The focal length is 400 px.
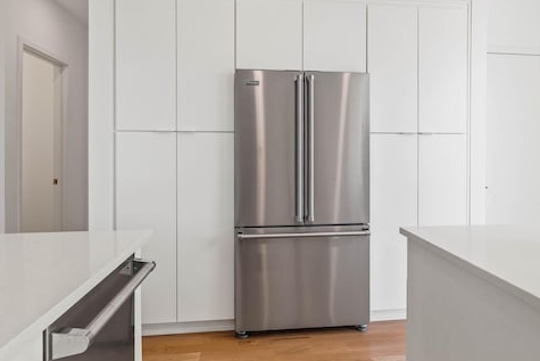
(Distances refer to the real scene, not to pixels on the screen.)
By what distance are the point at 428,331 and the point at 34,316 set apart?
1159 mm

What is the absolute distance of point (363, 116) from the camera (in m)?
2.61

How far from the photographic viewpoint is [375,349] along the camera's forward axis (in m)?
2.45

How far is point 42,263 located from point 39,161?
3600 mm

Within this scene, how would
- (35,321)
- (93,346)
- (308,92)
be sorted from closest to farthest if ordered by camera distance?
(35,321) < (93,346) < (308,92)

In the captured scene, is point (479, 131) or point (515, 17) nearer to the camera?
point (479, 131)

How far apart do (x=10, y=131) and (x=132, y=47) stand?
1.54 m

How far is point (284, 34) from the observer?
269 cm

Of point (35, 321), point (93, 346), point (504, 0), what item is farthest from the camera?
point (504, 0)

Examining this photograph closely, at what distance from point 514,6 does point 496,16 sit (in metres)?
0.21

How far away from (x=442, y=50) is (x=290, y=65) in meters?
1.15

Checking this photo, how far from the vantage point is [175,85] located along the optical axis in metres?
2.67

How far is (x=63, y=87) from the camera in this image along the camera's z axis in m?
4.35

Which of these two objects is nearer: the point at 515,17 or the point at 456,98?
the point at 456,98

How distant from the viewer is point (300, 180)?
8.42 feet

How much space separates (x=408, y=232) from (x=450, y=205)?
1.61 metres

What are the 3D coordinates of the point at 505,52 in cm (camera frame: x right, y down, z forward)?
(213, -115, 335)

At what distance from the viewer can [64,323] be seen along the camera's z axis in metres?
0.88

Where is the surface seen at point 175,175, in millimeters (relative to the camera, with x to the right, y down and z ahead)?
(-620, -35, 2706)

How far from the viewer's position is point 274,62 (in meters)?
2.70

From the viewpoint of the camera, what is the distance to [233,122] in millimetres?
2697

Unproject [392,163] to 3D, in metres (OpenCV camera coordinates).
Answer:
(0.89, -0.12, 2.80)
